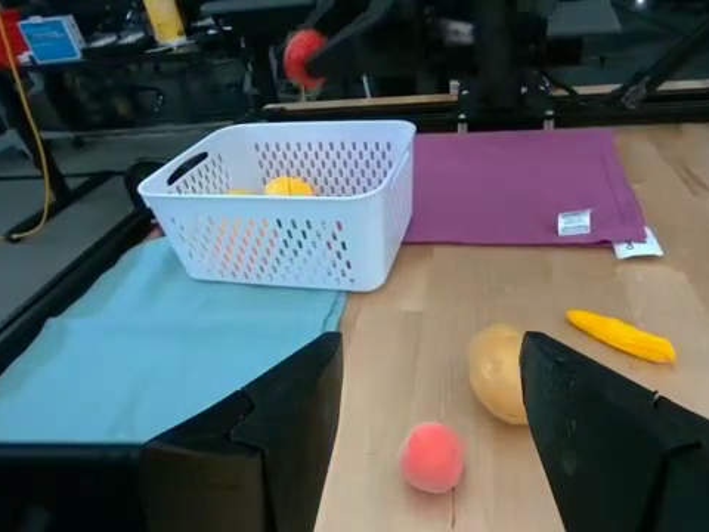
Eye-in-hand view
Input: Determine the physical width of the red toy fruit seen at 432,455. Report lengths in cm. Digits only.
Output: 2.9
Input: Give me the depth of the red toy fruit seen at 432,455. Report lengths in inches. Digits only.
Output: 8.6
